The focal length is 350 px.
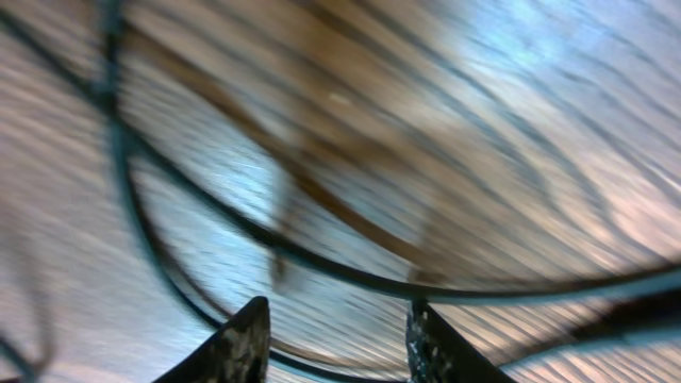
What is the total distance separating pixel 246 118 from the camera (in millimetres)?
76

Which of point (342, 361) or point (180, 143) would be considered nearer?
point (180, 143)

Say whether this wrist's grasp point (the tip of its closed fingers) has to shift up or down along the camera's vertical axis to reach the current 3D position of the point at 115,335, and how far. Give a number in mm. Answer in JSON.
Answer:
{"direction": "down", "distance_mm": 18}

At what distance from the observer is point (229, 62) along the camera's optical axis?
0.071 metres

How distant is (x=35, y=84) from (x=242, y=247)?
60mm

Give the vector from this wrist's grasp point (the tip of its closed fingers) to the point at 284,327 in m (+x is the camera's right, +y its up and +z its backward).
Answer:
(-0.017, -0.010, -0.016)

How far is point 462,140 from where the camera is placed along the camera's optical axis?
76 millimetres

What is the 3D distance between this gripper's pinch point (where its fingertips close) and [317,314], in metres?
0.014

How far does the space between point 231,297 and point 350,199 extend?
0.051 metres

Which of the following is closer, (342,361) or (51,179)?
(51,179)

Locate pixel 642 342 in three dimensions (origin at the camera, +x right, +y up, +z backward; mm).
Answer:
(90, -45, -102)

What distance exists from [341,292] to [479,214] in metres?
0.045

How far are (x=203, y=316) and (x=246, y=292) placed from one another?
20 mm

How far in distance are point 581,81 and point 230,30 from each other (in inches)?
2.75

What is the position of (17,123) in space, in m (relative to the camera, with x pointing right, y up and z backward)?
(-0.077, 0.016, -0.082)

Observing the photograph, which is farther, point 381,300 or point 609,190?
point 381,300

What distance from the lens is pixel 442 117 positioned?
0.073m

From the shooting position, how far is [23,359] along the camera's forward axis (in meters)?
0.133

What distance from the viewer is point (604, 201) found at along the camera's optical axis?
80 mm

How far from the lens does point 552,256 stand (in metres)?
0.090

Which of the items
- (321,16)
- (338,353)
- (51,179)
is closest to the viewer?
(321,16)

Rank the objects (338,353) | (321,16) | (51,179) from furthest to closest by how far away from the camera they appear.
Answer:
1. (338,353)
2. (51,179)
3. (321,16)

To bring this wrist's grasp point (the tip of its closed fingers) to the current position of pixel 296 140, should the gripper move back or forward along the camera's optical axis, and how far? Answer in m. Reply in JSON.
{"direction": "back", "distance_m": 0.017}

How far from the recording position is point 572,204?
0.081 meters

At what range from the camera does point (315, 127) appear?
0.250 feet

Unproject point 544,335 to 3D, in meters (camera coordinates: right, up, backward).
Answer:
(0.062, -0.044, -0.105)

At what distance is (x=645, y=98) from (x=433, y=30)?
0.045 m
